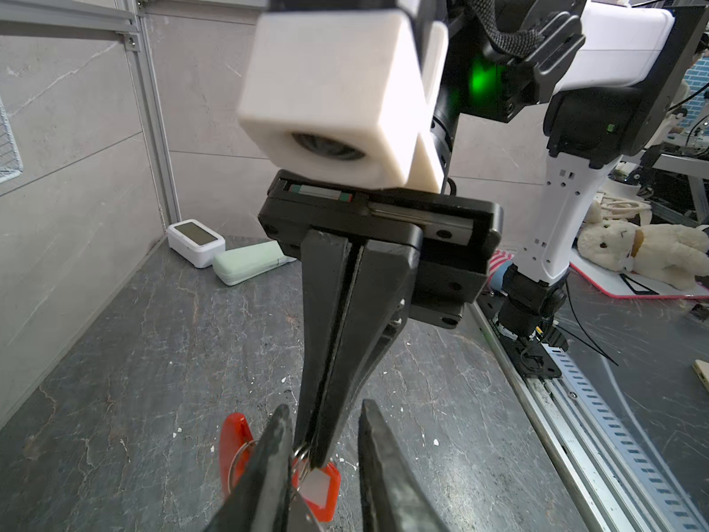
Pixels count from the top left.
- distance from camera to the spot at pixel (146, 466)? Roughly is fine.
- That's 34 cm.
- distance from camera to the spot at pixel (368, 271)? Roughly is fine.
- I'd estimate 11 cm.
- Let me know the depth of the spot at pixel (576, 167). Roughly is fine.
- 39 cm or so.
- Which is farther out, the spot at pixel (306, 291) or the spot at pixel (549, 440)?
- The spot at pixel (549, 440) is further.
